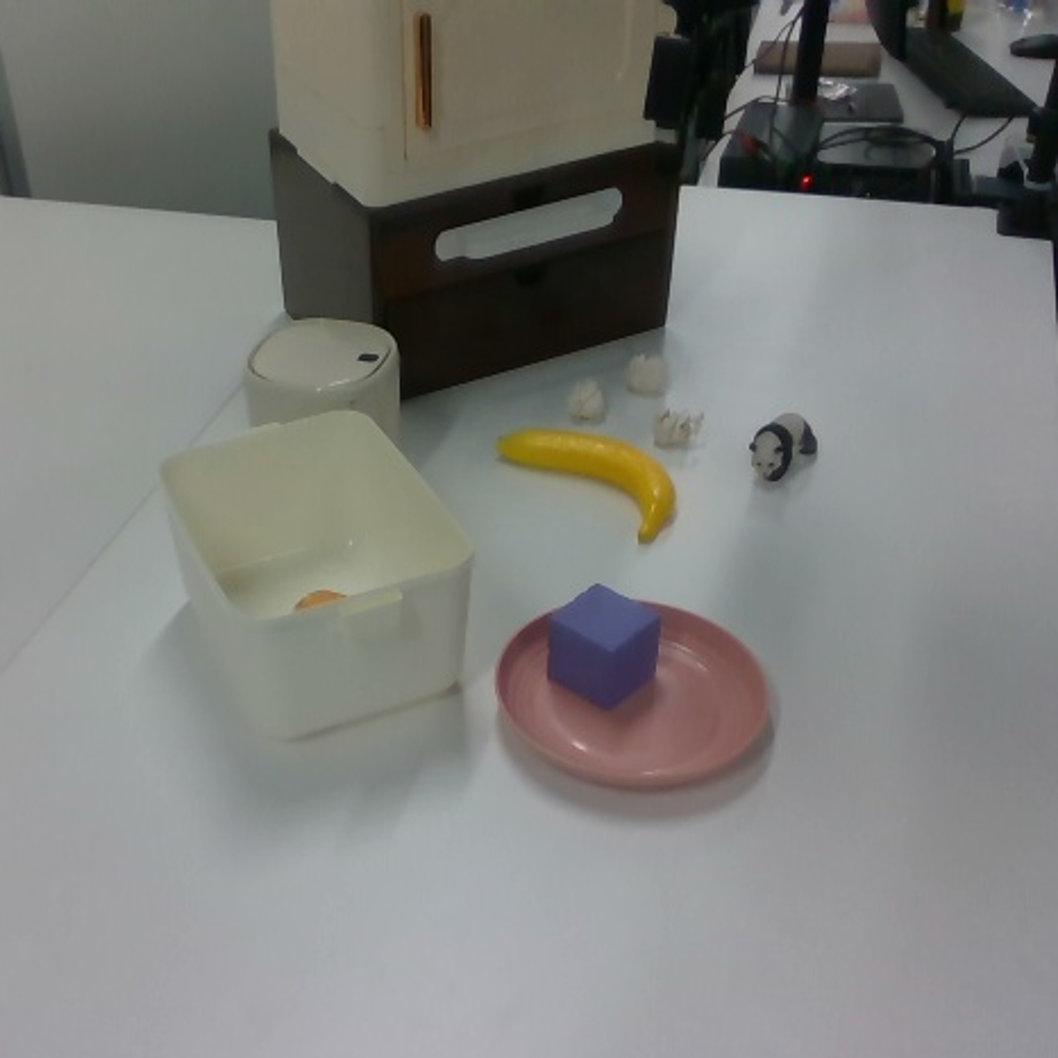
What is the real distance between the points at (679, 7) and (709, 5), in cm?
2.1
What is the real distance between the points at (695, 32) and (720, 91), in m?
0.105
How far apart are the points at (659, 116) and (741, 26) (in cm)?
13.2
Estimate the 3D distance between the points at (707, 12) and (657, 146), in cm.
9.7
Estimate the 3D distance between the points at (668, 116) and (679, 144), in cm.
3.6
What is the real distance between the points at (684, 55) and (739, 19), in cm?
12.6
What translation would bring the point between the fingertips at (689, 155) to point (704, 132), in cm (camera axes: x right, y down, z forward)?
2.0, -2.6, 2.9
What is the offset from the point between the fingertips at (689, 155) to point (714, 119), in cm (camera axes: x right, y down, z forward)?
2.5, -3.4, 2.0
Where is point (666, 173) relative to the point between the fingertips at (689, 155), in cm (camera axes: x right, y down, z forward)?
-2.6, 2.3, -3.5
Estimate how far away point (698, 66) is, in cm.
100.5
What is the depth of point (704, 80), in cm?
100.3
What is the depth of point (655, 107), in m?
1.000
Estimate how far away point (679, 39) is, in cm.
97.2
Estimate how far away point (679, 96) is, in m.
0.982
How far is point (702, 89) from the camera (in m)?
1.003
